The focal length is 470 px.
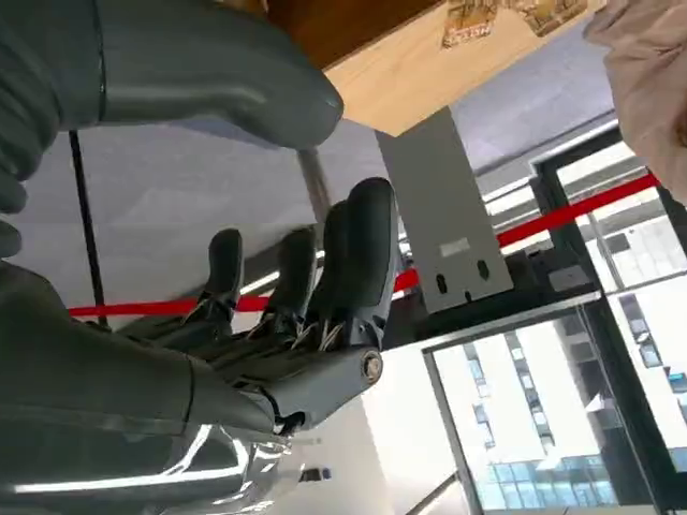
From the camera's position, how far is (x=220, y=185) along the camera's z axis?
234.9 centimetres

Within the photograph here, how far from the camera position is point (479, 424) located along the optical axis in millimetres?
3716

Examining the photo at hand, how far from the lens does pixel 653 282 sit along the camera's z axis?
3.00 meters

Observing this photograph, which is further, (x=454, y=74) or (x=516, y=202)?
(x=516, y=202)

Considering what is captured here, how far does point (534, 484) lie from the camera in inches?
137.65

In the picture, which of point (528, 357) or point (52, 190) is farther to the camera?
point (528, 357)

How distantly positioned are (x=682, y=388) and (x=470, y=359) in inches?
54.91

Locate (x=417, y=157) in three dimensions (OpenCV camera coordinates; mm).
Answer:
(182, -249, 1159)

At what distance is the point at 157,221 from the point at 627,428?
121.56 inches

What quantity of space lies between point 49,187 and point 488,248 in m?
1.81

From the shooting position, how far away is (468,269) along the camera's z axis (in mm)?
1062

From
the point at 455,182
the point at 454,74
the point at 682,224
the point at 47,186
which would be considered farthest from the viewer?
the point at 682,224

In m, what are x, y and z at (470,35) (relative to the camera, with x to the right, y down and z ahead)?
(0.131, -0.229, 0.481)

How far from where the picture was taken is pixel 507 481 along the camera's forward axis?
3605 millimetres

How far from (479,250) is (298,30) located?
2.905 feet

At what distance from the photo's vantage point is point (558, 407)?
3.40m

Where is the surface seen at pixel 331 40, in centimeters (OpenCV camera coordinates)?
(-0.6, -11.1, 23.7)

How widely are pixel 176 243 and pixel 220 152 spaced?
1134 mm

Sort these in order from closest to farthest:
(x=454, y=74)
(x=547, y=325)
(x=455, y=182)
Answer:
1. (x=454, y=74)
2. (x=455, y=182)
3. (x=547, y=325)

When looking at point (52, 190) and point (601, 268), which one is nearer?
point (52, 190)

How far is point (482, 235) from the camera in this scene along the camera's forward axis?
106.6cm

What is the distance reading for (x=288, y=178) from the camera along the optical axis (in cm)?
249.4

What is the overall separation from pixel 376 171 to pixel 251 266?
1527mm
